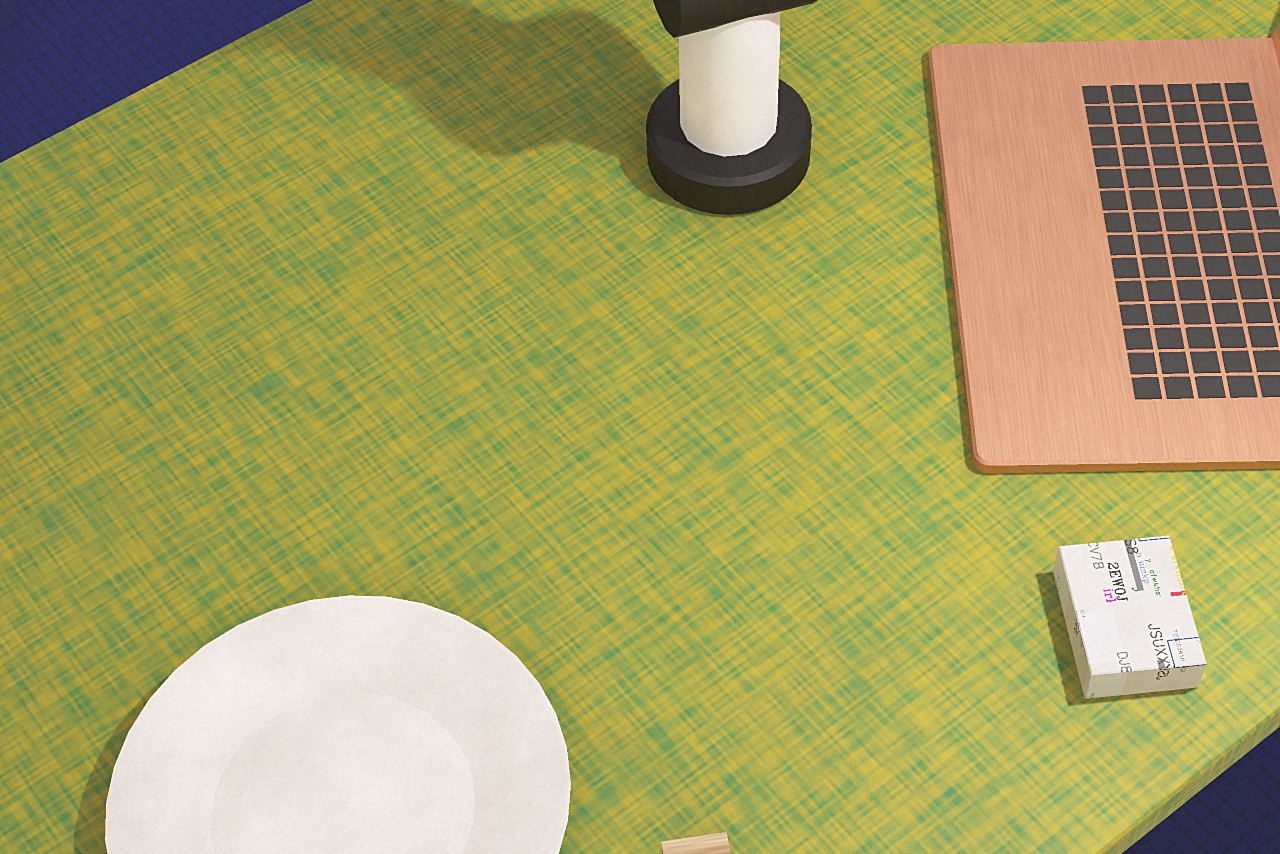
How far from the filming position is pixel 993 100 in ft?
4.794

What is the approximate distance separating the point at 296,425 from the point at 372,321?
0.296 ft

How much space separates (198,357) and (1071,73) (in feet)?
2.000

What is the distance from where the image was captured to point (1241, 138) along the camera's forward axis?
143.3 centimetres

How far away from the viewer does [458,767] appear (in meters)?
1.186

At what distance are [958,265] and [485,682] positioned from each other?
1.354 feet

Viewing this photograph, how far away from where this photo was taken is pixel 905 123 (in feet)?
4.815

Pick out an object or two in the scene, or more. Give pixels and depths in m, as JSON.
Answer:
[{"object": "laptop", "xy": [1114, 250], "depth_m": 1.379}]

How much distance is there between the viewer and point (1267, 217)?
1.392 meters

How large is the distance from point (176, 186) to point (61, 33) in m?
1.367

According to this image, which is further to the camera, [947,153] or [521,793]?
[947,153]

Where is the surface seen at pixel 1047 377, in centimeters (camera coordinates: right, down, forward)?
(24.7, -3.0, 132.2)

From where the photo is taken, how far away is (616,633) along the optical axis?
123.8 centimetres

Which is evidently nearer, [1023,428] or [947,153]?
[1023,428]

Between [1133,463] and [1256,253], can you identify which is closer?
[1133,463]

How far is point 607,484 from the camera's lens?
1299 millimetres

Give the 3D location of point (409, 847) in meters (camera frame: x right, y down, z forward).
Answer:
(-0.122, 0.223, 1.158)

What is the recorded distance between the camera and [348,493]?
1300 millimetres
